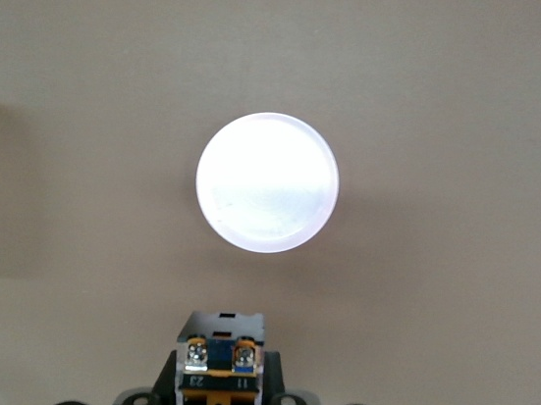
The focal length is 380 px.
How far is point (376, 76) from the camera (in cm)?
47.1
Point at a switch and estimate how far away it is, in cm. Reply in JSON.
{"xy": [220, 378], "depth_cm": 11.8}
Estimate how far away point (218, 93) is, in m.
0.49
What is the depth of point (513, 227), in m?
0.51
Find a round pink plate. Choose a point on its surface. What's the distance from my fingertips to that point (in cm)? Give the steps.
Where the fingertips would meet: at (226, 375), depth ≈ 16.4 cm
Round pink plate: at (267, 183), depth ≈ 51.3 cm
Ahead = object depth - fingertip depth = 51.3 - 16.4 = 34.9 cm
Right of the fingertips ≈ 3.2 cm
Down from the fingertips ≈ -13.1 cm
Straight-line distance = sqrt(ahead^2 + right^2 + down^2) = sqrt(34.9^2 + 3.2^2 + (-13.1)^2) = 37.4 cm
